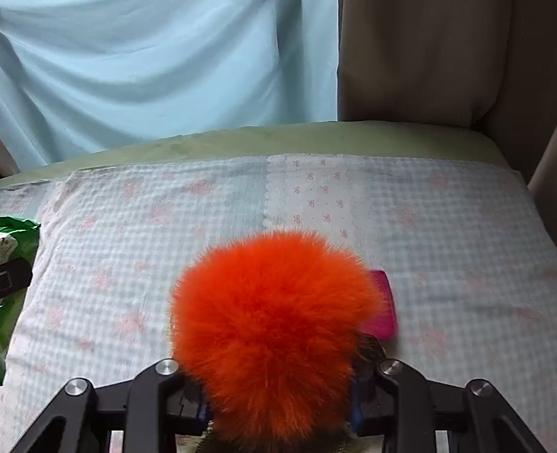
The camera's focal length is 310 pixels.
- the point at <233, 234> behind the fluffy orange pom-pom near <271, 335> (depth): 407 millimeters.
- range the point at <151, 154> to the point at <192, 321>: 637 millimeters.
- the light blue curtain near <155, 48> camera range: 685 millimeters.
- the point at <178, 16>/the bed near <125, 249> closer to camera: The bed near <125, 249>.
- depth reading for the point at <192, 321>: 83 millimeters.
- true distance the light blue curtain near <155, 48> to the fluffy orange pom-pom near <271, 335>: 856 millimeters.
- farther from lens, the point at <151, 154> or the point at <183, 124>: The point at <183, 124>.
